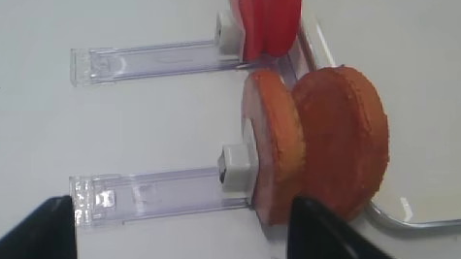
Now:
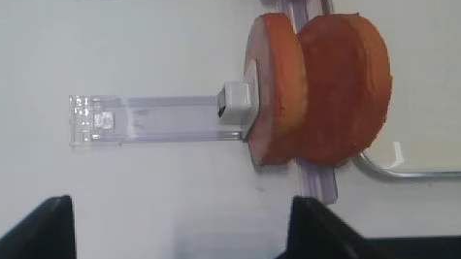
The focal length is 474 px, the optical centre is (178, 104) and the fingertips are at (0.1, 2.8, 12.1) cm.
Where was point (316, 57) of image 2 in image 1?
[310, 111]
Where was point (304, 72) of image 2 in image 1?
[297, 116]
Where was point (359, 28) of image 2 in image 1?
[345, 74]
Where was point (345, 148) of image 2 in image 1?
[354, 194]
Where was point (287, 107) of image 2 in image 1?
[285, 151]
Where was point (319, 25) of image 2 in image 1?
[308, 82]
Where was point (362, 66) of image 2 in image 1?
[355, 107]
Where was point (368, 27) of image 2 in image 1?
[354, 73]
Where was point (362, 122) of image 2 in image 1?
[365, 164]
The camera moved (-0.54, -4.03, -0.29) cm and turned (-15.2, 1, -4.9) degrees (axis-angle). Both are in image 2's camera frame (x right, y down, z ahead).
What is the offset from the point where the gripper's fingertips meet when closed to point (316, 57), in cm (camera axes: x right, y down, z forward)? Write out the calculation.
Match in image 1: (310, 111)
Lens distortion: small
Corrected for the turn = (310, 111) rotated by (15.2, -1, 4.9) degrees = (309, -5)
Parallax in y = -5 - 57 = -62 px
Pixels from centre = -5 - 104 = -109 px
Depth = (focal length * move down - pixels from centre * move ahead) / parallax = (474 * (-4.03) - (-109) * (-0.29)) / (-62) = (-1910.22 - 31.61) / (-62) = -1941.83 / (-62) = 31.3 cm
Right of the camera = (x - centre x) * depth / focal length = (316 - 178) * 31.3 / 474 = 9.1 cm
Down from the camera = (y - centre y) * depth / focal length = (57 - 104) * 31.3 / 474 = -3.1 cm
From the fingertips = (right, down, depth) - fingertips = (9.1, -3.1, 31.3) - (0.1, 2.8, 12.1) = (9.0, -5.9, 19.2) cm
Between the fingers? no
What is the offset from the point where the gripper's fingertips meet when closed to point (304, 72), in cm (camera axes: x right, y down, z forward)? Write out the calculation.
Match in image 1: (297, 116)
Lens distortion: small
Corrected for the turn = (297, 116) rotated by (15.2, -1, 4.9) degrees = (295, -1)
Parallax in y = -1 - 72 = -73 px
Pixels from centre = -1 - 104 = -105 px
Depth = (focal length * move down - pixels from centre * move ahead) / parallax = (474 * (-4.03) - (-105) * (-0.29)) / (-73) = (-1910.22 - 30.45) / (-73) = -1940.67 / (-73) = 26.6 cm
Right of the camera = (x - centre x) * depth / focal length = (304 - 178) * 26.6 / 474 = 7.1 cm
Down from the camera = (y - centre y) * depth / focal length = (72 - 104) * 26.6 / 474 = -1.8 cm
From the fingertips = (right, down, depth) - fingertips = (7.1, -1.8, 26.6) - (0.1, 2.8, 12.1) = (7.0, -4.6, 14.5) cm
Between the fingers? no
